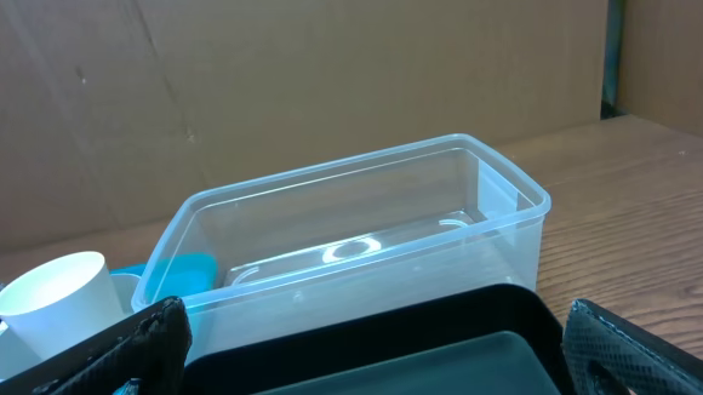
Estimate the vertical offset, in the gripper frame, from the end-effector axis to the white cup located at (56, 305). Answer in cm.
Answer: 13.9 centimeters down
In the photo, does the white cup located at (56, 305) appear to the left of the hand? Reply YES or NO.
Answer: YES
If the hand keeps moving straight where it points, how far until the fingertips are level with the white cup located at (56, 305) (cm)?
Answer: 15.1 centimeters
